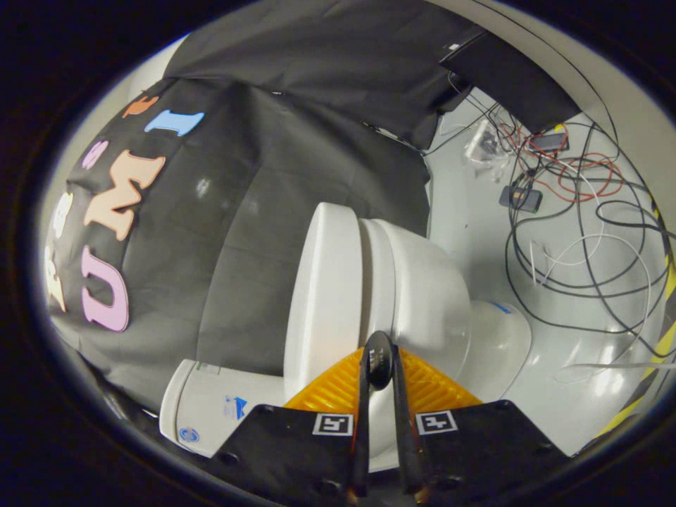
Can you tell how far the point at (x=457, y=251) is from the camera? [centimetres] -> approximately 56.2 centimetres
Of the point at (x=537, y=186) and the point at (x=397, y=102), which lies nearer to the camera? -> the point at (x=537, y=186)
What's nearer the camera in this picture, the point at (x=317, y=395) or the point at (x=293, y=130)? -> the point at (x=317, y=395)
